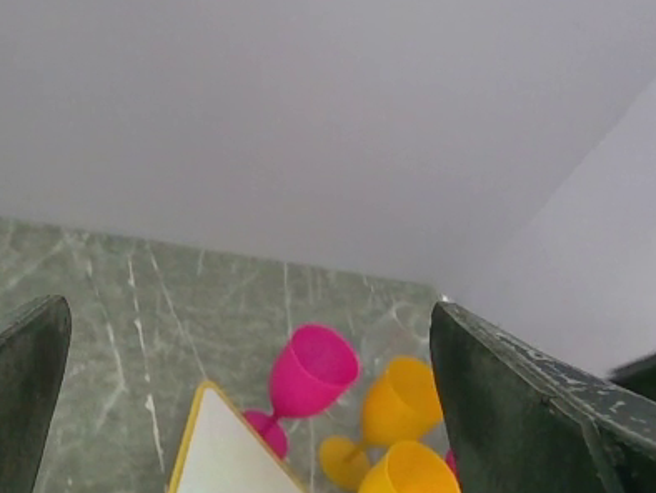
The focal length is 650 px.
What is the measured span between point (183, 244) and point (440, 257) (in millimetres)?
468

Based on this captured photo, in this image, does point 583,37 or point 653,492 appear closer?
point 653,492

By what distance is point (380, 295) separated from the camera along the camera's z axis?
1145mm

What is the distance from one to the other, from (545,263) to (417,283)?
227 millimetres

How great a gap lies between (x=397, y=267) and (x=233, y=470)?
622mm

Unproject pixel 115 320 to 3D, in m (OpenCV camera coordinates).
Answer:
(-0.268, 0.094, 0.802)

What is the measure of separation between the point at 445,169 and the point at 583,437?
958mm

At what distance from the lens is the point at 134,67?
2.423ft

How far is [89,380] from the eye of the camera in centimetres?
71.9

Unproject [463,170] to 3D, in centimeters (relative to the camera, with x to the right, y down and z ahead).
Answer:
(20.8, -11.8, 103.7)

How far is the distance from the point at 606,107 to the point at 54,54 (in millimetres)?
798

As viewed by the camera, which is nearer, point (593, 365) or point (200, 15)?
point (200, 15)

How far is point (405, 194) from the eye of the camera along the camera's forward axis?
103.8 cm

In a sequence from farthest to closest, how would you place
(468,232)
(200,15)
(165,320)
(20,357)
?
(468,232), (165,320), (200,15), (20,357)

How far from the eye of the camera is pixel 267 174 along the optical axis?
0.922 m

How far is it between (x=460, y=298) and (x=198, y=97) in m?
0.687

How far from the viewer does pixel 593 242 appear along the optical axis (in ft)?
3.458

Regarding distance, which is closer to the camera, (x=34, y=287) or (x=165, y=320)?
(x=34, y=287)

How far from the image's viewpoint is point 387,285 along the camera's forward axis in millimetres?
1177

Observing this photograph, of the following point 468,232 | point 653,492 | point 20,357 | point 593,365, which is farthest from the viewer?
point 468,232

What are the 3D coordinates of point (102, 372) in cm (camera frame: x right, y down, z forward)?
(-26.2, 14.6, 73.6)

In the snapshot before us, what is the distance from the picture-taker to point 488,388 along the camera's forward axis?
0.115 m

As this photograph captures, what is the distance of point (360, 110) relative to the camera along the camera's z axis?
0.889 meters
